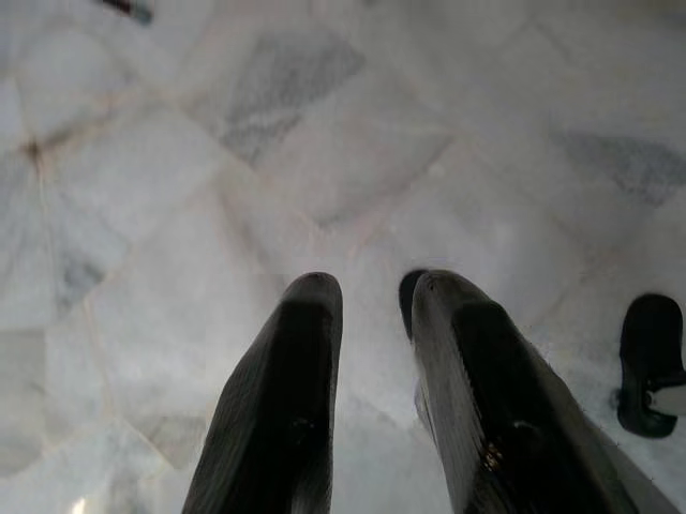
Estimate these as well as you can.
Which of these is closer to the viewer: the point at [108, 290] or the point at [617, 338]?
the point at [617, 338]
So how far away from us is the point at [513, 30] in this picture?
approx. 63.3 cm
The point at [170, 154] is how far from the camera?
approx. 70.6 cm
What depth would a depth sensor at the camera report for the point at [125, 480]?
approx. 70.4 cm
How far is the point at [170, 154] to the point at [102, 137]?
approx. 13.9 cm
